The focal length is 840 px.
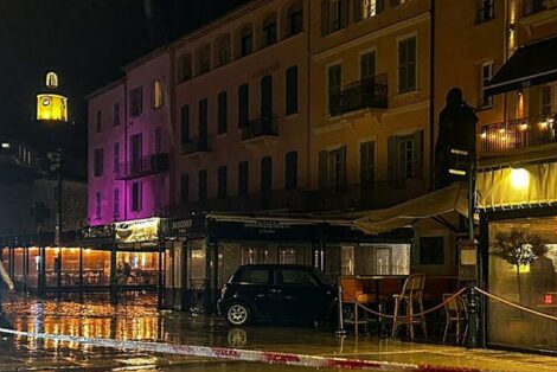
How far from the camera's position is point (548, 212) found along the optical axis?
1483 centimetres

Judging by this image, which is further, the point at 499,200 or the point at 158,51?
the point at 158,51

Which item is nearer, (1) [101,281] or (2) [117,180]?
(1) [101,281]

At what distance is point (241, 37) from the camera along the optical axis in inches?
1712

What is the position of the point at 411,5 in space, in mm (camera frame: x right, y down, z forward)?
(4936, -6637, 31302)

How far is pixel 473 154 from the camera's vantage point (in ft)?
52.6

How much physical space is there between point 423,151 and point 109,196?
31.5 m

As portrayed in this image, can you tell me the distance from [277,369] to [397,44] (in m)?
21.3

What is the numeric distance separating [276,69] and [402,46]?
30.4 ft

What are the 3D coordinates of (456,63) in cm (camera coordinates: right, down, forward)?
(616, -421, 2903)

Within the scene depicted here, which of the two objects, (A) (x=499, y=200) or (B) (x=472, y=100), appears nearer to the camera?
(A) (x=499, y=200)

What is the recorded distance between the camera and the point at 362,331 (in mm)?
20628

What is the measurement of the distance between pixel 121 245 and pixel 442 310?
59.2ft

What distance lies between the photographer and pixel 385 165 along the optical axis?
3268 centimetres

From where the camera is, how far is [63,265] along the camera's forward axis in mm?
46215

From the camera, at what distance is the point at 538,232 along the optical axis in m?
15.2

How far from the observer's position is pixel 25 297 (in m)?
38.6

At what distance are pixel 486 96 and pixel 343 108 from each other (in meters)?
11.1

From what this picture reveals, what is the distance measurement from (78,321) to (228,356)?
10.2 m

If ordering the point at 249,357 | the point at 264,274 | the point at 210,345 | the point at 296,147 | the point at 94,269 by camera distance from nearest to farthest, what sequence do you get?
1. the point at 249,357
2. the point at 210,345
3. the point at 264,274
4. the point at 296,147
5. the point at 94,269

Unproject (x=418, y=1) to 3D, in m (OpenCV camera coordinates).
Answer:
(5.14, -6.69, 30.92)

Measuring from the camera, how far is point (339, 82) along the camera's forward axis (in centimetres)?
3589

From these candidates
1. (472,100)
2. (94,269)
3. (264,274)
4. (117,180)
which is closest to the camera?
(264,274)
